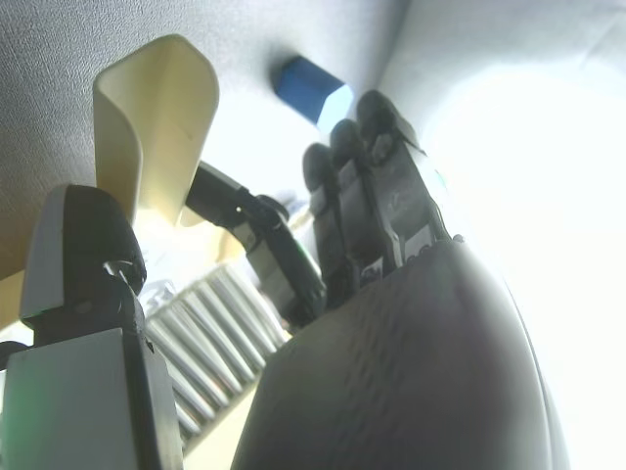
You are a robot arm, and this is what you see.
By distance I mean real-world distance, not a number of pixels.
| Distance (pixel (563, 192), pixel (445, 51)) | 0.151 m. |
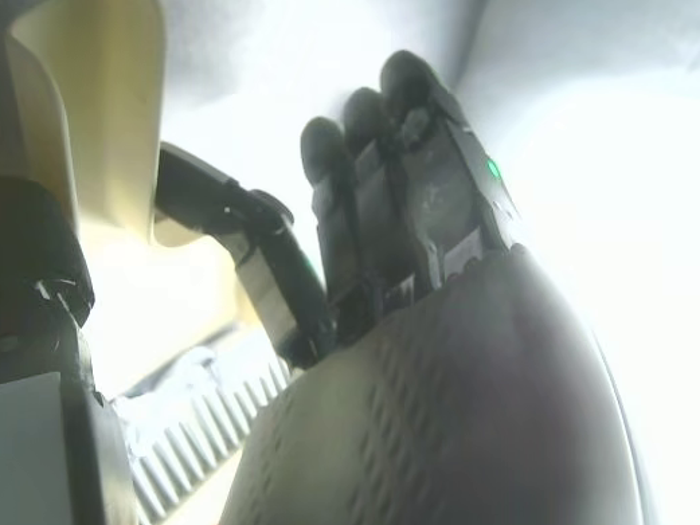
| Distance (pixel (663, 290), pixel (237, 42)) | 0.354 m. |
